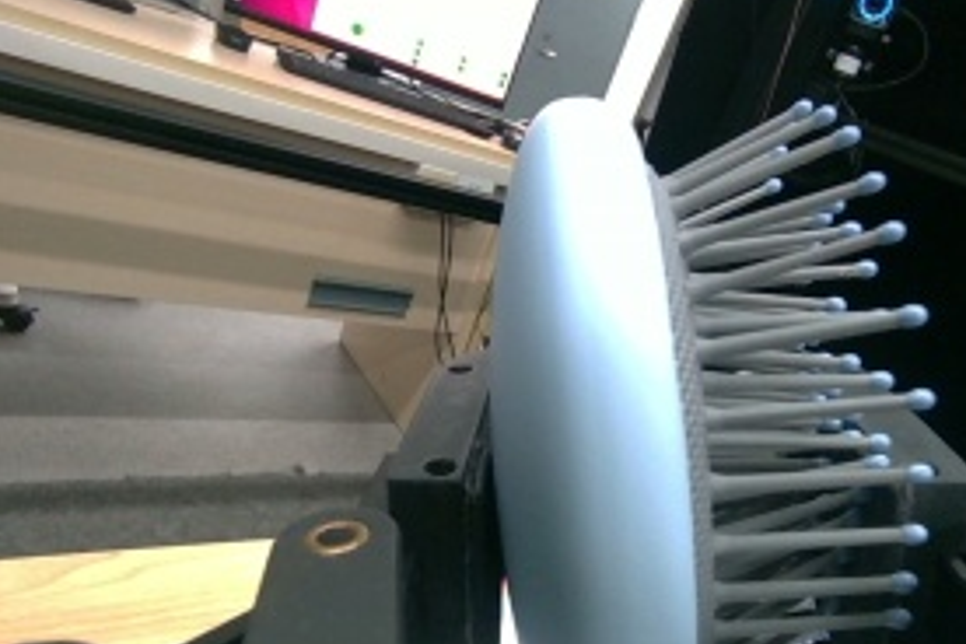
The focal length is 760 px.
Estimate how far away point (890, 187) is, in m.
1.300
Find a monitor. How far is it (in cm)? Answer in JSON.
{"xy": [425, 8], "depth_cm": 159.6}
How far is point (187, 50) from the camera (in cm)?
120.5
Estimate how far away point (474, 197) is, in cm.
117.4
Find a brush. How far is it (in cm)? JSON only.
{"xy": [691, 463], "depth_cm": 7.1}
